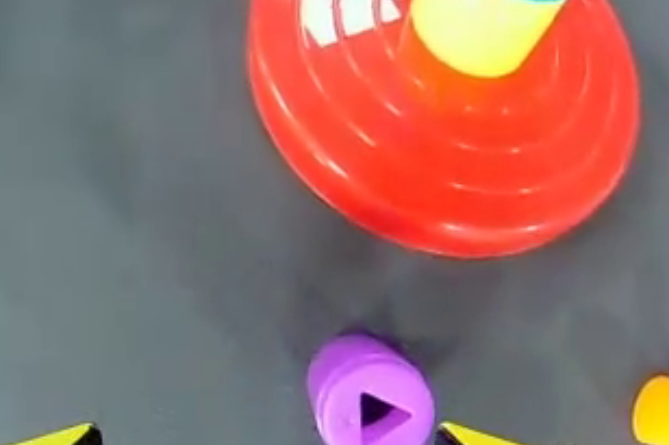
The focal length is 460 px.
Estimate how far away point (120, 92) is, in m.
0.176
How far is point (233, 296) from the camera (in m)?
0.168
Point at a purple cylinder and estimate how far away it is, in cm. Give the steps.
Location: (370, 400)
Opposite edges: (325, 444), (407, 363)
Apparent size = √((407 − 325)² + (444 − 363)²) = 115 px
True size ≈ 2.9 cm
Depth = focal length × true size / apparent size = 460 × 2.9 / 115 = 11.6 cm
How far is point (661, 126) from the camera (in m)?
0.159
